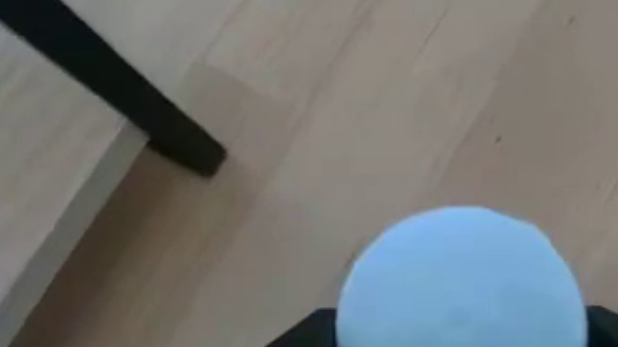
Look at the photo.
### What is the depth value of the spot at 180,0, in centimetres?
23.1 centimetres

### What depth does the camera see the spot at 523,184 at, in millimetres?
173 millimetres

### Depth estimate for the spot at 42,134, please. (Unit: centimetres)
17.0 centimetres

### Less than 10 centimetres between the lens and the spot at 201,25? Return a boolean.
false

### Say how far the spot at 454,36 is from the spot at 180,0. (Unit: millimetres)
99 millimetres

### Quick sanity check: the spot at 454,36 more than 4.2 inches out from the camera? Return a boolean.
true

